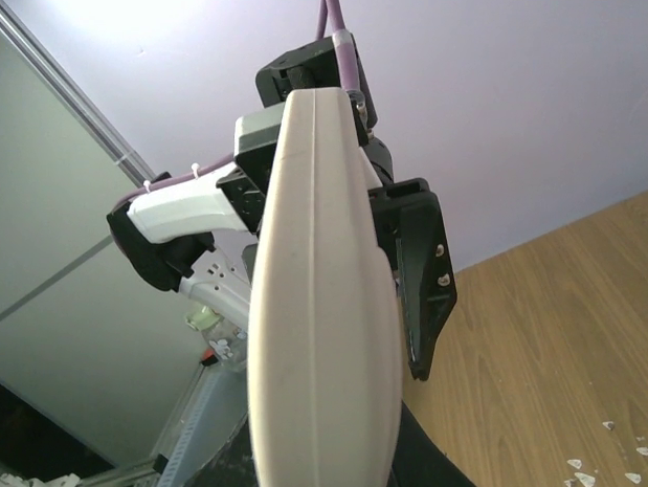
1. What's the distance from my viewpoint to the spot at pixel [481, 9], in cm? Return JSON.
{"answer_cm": 58.2}
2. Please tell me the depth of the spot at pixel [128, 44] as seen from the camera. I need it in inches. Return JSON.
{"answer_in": 26.9}
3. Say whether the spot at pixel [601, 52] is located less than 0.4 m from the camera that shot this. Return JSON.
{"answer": false}
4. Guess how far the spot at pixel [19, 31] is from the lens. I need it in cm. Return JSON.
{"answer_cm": 68.0}
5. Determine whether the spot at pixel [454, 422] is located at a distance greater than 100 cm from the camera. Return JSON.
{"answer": false}
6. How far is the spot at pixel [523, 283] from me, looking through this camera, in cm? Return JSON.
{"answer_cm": 62.3}
